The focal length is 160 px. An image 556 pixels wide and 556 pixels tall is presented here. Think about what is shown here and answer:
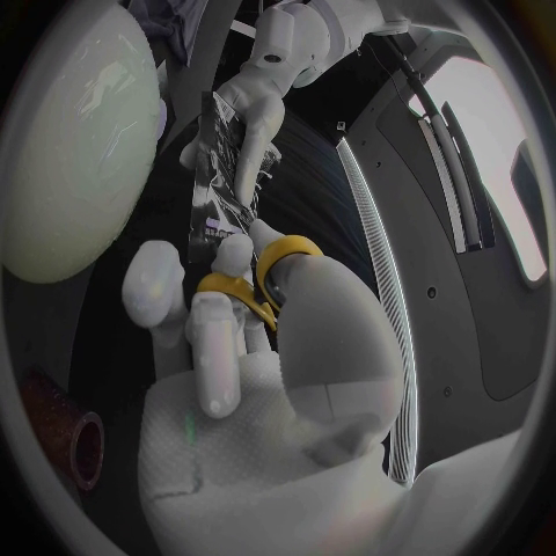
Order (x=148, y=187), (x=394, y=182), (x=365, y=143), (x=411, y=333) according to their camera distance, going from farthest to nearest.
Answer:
(x=365, y=143), (x=394, y=182), (x=411, y=333), (x=148, y=187)

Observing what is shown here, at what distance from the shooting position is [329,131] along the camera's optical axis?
83.66 inches

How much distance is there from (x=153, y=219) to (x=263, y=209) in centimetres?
57.9

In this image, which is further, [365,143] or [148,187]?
[365,143]

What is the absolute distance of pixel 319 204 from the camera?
4.075ft

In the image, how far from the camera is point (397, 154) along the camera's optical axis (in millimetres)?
1268

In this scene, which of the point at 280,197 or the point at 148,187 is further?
the point at 280,197

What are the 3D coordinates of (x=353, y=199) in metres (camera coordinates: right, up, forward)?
(1.055, 0.817, 1.806)

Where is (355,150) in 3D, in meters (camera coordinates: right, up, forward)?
(1.254, 1.574, 1.916)

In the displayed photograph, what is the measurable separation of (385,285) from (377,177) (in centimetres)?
110.0

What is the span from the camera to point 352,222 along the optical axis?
1514 mm

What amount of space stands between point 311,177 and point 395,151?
1.200 meters

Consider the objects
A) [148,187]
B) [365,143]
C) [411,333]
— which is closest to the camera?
[148,187]

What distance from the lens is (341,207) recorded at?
1.470 m

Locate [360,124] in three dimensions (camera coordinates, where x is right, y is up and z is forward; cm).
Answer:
(140.0, 196.8, 181.9)

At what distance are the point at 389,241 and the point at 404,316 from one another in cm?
62.9

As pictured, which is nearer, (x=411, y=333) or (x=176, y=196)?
(x=176, y=196)

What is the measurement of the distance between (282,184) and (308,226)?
310mm

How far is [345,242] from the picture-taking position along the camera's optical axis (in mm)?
1282

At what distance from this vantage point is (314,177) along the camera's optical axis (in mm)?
1372

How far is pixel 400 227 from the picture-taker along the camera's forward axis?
4.053 feet

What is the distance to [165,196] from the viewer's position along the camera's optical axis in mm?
554

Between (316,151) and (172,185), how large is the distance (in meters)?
1.780
